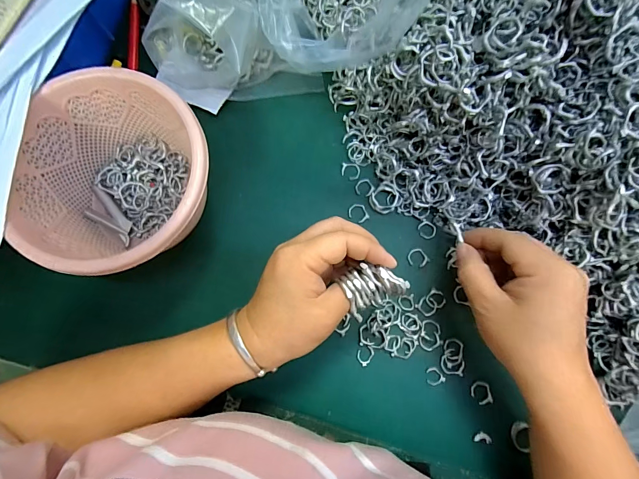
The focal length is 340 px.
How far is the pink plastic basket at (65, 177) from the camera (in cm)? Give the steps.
Edges: (106, 67), (106, 275)
Actual size: about 17.2 cm
Size in the image = 275 - 67 = 208 px
Distance from the camera = focal length * actual size / size in the image = 340 * 17.2 / 208 = 28.1 cm
